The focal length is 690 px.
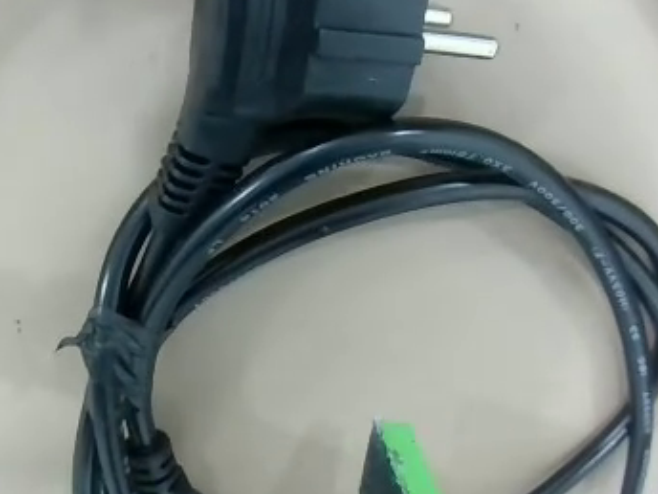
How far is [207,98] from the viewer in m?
0.12

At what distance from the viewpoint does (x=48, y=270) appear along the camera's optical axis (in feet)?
0.51

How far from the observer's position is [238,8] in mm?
109

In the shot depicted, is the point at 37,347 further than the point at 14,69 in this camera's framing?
Yes

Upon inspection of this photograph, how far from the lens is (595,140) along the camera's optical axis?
5.92 inches

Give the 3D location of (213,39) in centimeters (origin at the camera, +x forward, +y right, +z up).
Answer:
(11.2, -1.9, 3.5)

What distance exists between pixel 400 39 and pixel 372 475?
79mm

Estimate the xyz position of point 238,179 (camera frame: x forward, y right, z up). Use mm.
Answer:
(128, -17, 13)

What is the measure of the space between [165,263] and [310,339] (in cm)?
4.6

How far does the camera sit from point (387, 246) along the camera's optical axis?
0.517 ft

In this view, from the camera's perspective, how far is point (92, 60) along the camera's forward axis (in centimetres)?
14.0

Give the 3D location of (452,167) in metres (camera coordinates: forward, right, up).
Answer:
(0.148, 0.027, 0.017)

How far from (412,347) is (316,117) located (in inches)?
2.74

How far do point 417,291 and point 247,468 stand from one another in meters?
0.07

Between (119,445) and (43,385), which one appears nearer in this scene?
(119,445)

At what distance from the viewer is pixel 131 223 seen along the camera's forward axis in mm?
137

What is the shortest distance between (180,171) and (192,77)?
0.02m

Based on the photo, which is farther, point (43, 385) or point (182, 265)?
point (43, 385)

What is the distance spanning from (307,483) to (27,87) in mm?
123

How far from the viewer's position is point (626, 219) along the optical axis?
5.83 inches

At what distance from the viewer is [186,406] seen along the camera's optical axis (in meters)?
0.17
